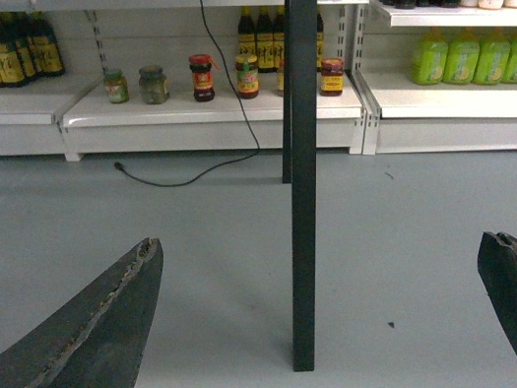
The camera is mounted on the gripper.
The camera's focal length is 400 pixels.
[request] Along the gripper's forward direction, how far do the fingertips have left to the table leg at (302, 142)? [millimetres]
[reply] Something like 406 mm.
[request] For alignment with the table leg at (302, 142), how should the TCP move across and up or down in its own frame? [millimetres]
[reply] Shift 11 mm right and 184 mm down.
